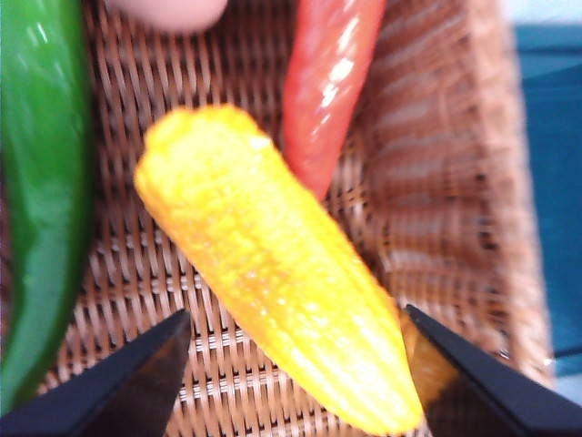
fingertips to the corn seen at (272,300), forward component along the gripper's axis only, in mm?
5
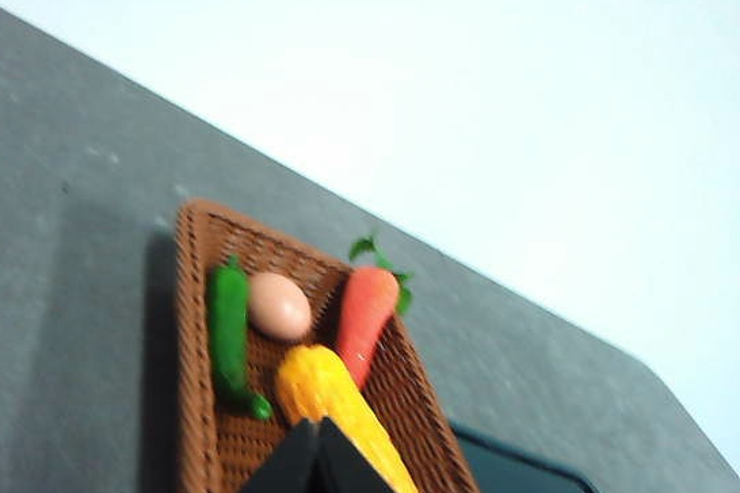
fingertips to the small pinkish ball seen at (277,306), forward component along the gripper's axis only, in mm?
293
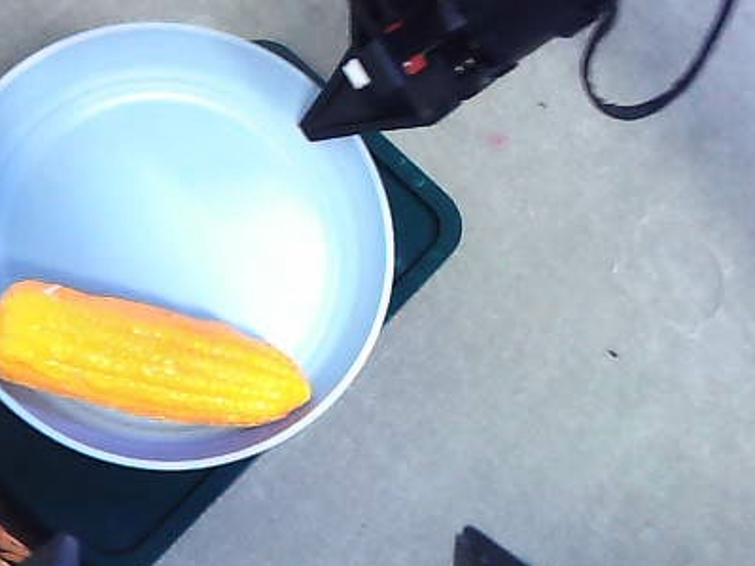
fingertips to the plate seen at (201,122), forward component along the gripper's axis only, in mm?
348
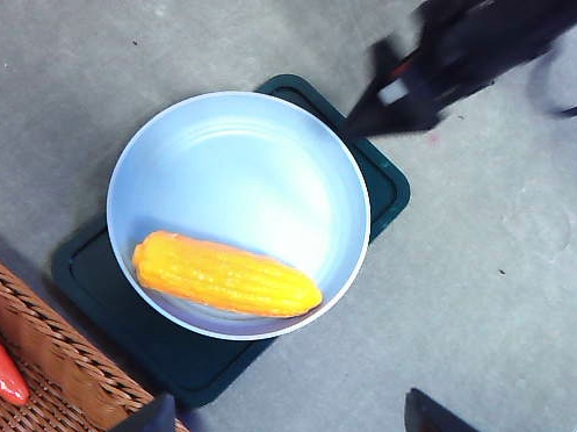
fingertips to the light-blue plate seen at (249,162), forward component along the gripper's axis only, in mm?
351
